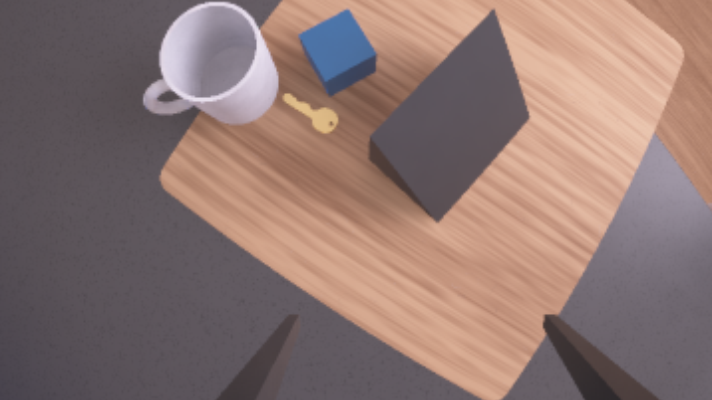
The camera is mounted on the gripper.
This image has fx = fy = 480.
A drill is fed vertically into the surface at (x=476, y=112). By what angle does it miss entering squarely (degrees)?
52 degrees
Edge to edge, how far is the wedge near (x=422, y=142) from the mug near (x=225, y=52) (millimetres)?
90 mm
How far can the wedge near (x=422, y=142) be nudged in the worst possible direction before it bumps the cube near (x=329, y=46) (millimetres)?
46 mm
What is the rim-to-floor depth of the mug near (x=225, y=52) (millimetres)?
76 mm
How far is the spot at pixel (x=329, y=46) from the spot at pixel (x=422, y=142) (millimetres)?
103 mm
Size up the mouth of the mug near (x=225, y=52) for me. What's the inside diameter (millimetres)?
68 mm
